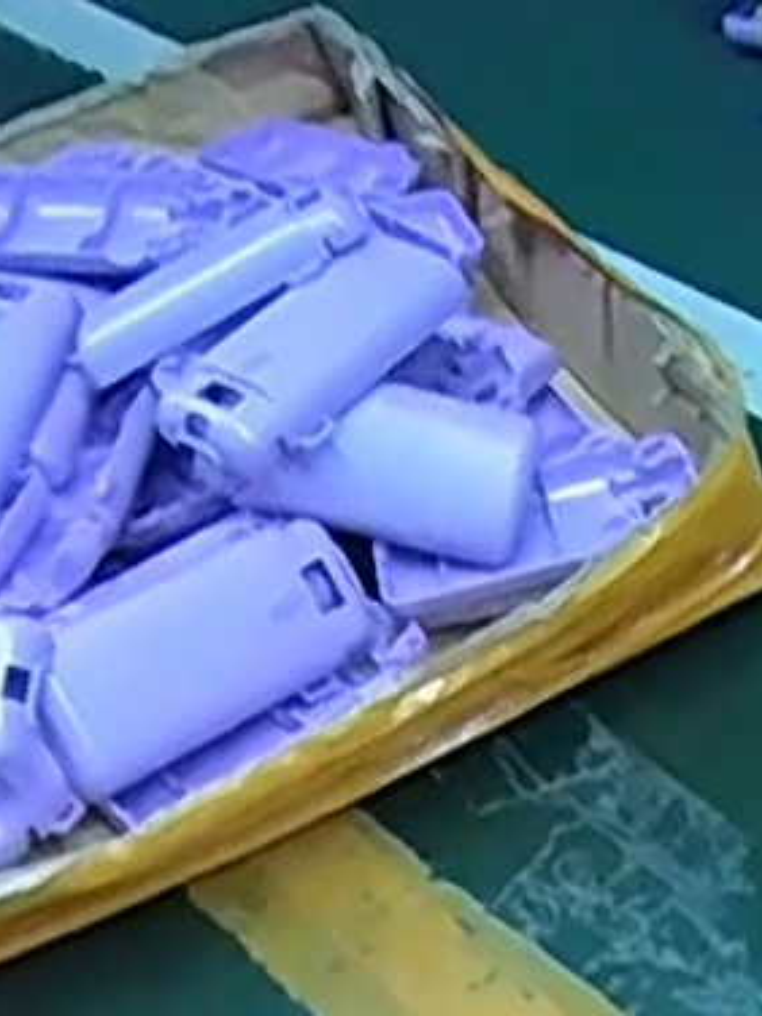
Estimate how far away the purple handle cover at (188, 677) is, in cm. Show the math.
Opposite edges: (42, 729), (346, 559)
Real span: about 9.3 cm
Span in the image = sqrt((346 - 42)^2 + (729 - 559)^2) = 348 px
Focal length: about 1810 px
Depth = focal length * real span / span in the image = 1810 * 9.3 / 348 = 48.4 cm
